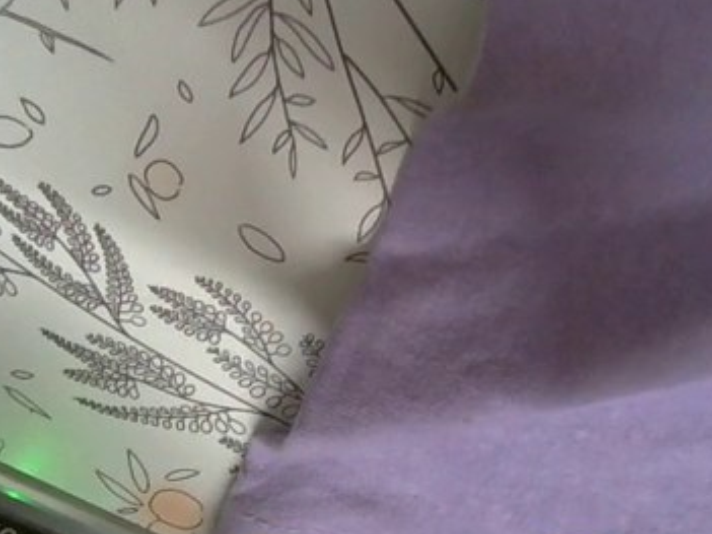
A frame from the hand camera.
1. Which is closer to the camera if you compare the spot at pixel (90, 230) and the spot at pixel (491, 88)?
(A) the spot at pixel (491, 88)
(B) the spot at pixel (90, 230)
(A)
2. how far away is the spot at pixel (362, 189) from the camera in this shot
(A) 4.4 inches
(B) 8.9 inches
(A)
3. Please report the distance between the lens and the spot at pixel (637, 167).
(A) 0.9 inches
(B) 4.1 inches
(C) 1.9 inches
(B)
